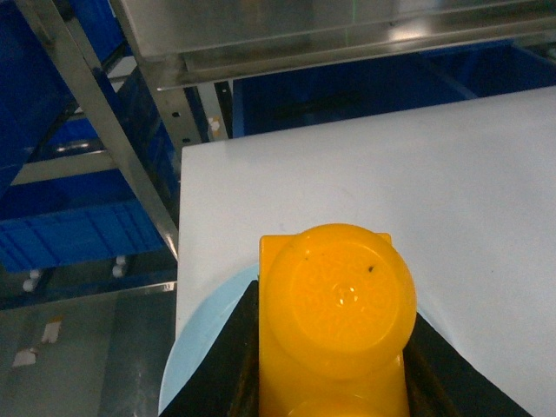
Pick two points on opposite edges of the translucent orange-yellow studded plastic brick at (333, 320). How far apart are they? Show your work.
Actual span ~ 3.1 cm
Edge pixels: (259, 320), (415, 320)
Apparent span = 415 - 259 = 156 px
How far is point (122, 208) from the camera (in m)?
0.774
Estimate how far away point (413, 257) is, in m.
0.284
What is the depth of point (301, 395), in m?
0.068
